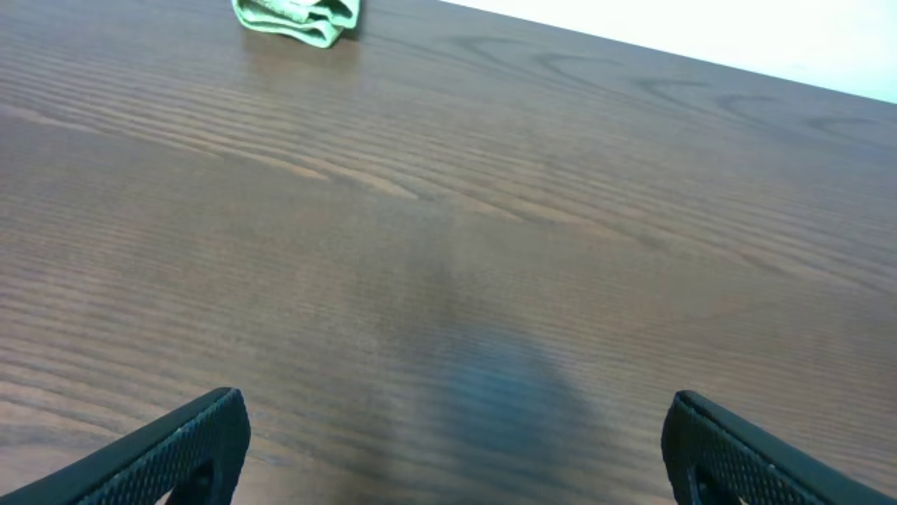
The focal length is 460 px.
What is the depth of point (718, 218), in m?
0.357
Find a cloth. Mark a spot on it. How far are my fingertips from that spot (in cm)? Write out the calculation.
Where the fingertips would meet: at (447, 414), depth ≈ 9.5 cm
Cloth: at (310, 20), depth ≈ 40.9 cm
Forward = object depth - fingertip depth = 40.9 - 9.5 = 31.4 cm
Right of the fingertips ≈ -12.7 cm
Down from the fingertips ≈ -24.4 cm
Straight-line distance = sqrt(forward^2 + right^2 + down^2) = sqrt(31.4^2 + (-12.7)^2 + (-24.4)^2) = 41.7 cm
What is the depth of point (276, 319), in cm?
23.9
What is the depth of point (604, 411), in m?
0.236
